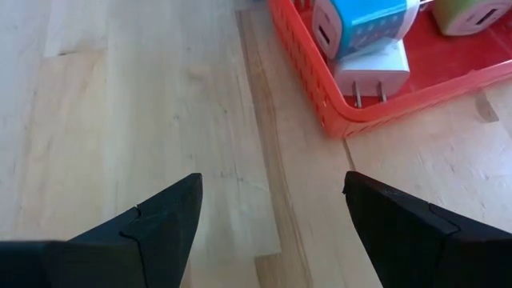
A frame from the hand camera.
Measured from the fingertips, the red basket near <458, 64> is 5 inches away.
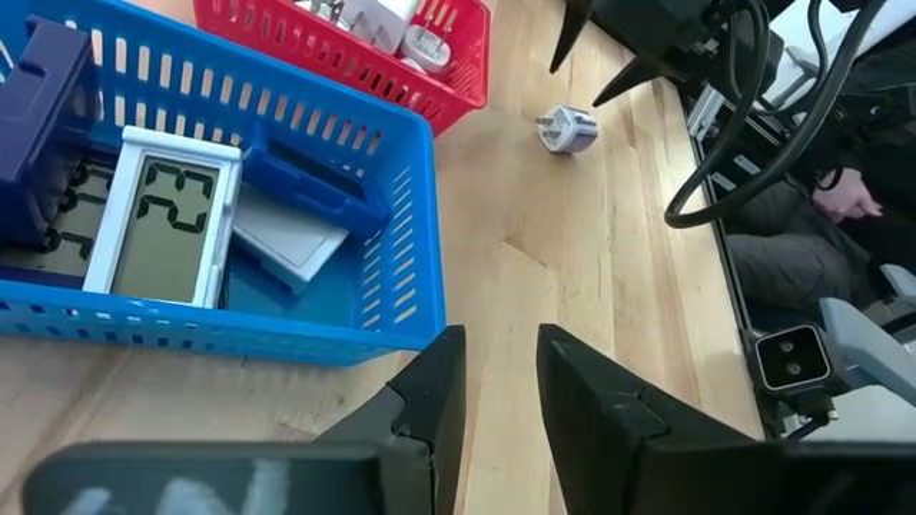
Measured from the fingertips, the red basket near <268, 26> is 8 inches away.
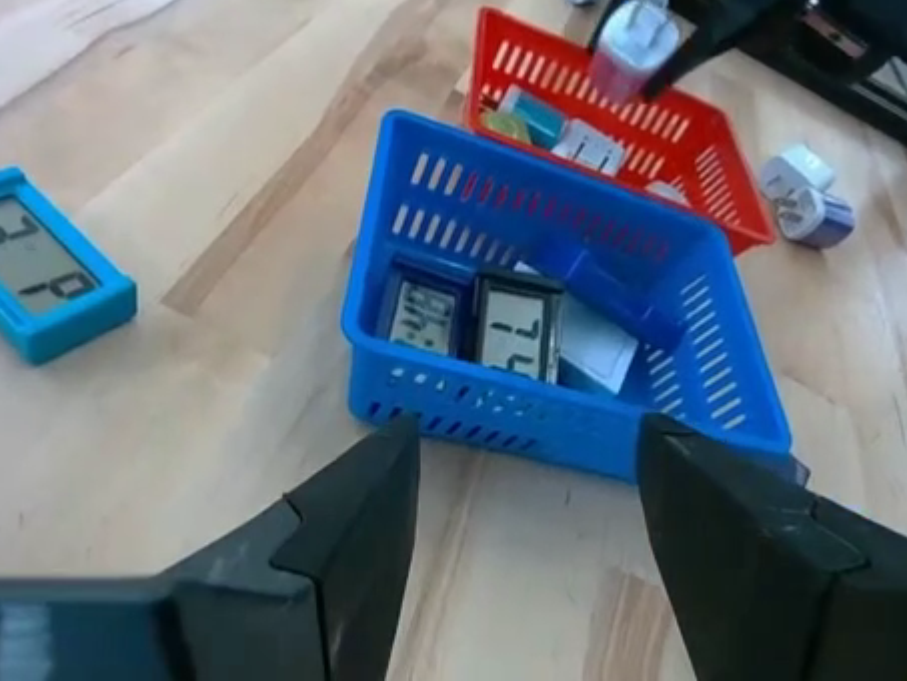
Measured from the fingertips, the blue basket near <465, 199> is 7 inches away.
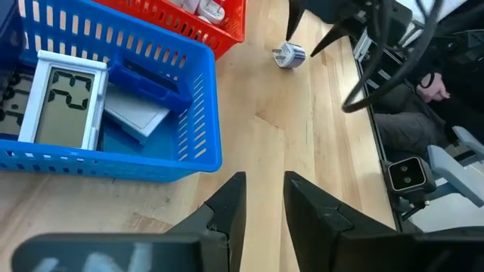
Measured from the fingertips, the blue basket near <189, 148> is 4 inches away.
